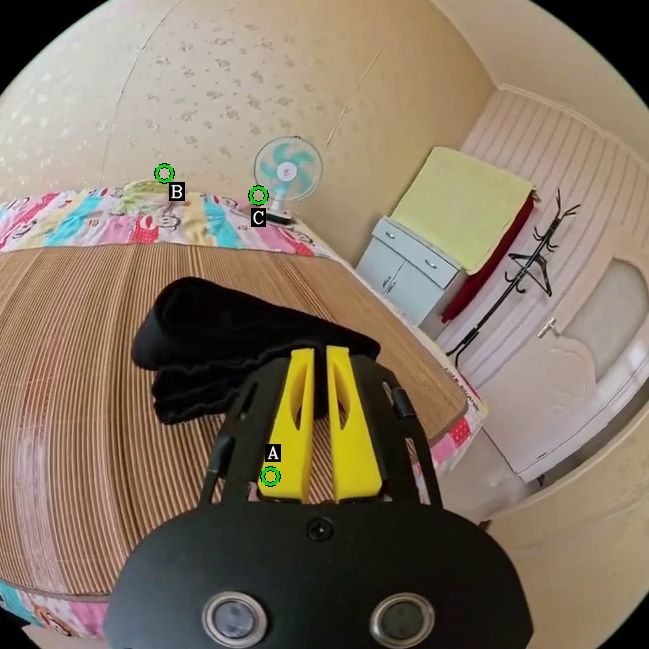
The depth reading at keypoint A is 56 millimetres.
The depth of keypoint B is 956 millimetres.
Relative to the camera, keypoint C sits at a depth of 1322 millimetres.
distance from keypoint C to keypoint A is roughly 1588 millimetres
